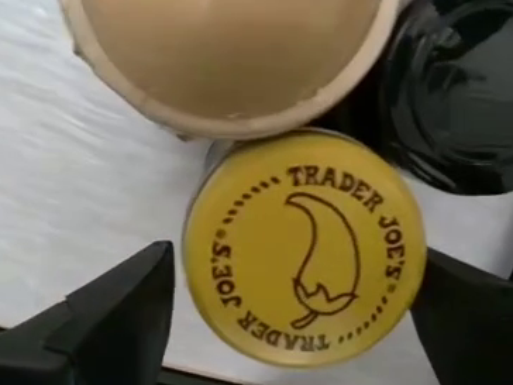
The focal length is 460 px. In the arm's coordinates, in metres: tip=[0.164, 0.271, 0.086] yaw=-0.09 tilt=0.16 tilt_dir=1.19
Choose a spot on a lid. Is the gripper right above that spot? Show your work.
Lid: pixel (306, 248)
Where the gripper would land: (294, 260)
Gap right in the picture ≈ 0.000 m
Gap up in the picture ≈ 0.009 m
Picture right, in the arm's axes = (cos(yaw), sin(yaw)) = (cos(-0.09), sin(-0.09)) = (0.996, -0.090)
Picture up, in the arm's axes = (-sin(yaw), cos(yaw)) = (0.090, 0.996)
Move = gap right × picture right + gap up × picture up = 0.000 × (0.996, -0.090) + 0.009 × (0.090, 0.996) = (0.001, 0.009) m
New position = tip + move = (0.164, 0.271) + (0.001, 0.009) = (0.165, 0.280) m
Length of the move = √(0.001² + 0.009²) = 0.009 m
Lined up (within 0.02 m)? 0.009 < 0.02, so yes
